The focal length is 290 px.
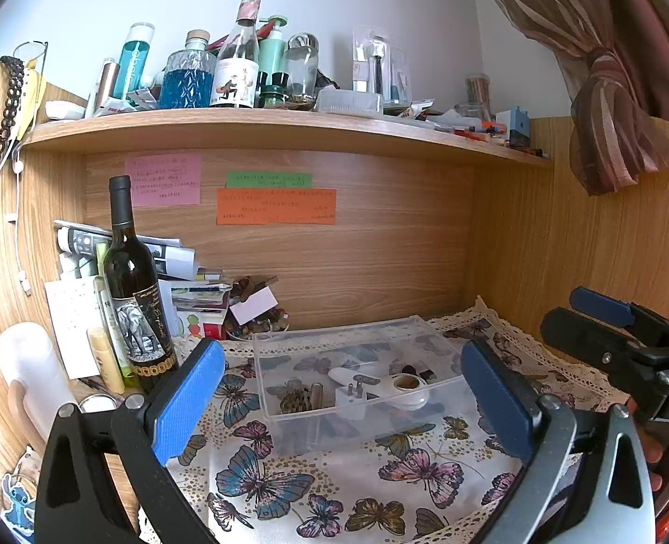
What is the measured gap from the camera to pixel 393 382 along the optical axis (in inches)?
12.59

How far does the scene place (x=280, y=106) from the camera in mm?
250

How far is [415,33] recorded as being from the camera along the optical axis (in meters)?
0.44

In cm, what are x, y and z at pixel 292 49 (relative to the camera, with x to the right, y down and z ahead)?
(-6.1, -30.3, 30.3)

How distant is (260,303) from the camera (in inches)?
17.12

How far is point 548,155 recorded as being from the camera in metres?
0.35

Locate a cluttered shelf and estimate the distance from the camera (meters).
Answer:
(269,125), 0.243 meters

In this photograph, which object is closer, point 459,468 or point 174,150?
point 459,468

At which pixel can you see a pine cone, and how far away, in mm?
[295, 401], 322 mm

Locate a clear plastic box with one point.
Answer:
(428, 336)

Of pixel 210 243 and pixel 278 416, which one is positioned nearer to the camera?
pixel 278 416

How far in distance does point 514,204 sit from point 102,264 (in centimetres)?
66.3

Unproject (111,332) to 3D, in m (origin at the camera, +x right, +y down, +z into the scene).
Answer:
(-0.297, 0.084, 0.291)

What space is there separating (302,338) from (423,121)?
33.3 centimetres

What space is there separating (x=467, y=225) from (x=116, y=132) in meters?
0.65

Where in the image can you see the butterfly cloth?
(325, 481)

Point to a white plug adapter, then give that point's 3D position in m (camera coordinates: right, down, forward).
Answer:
(351,394), at (0.019, 0.148, 0.323)

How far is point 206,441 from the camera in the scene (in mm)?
257

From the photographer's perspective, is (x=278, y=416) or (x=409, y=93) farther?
(x=409, y=93)

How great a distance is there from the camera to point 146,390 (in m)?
0.30

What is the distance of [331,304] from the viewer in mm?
548

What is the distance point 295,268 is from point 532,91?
594mm

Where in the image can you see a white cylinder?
[31, 373]
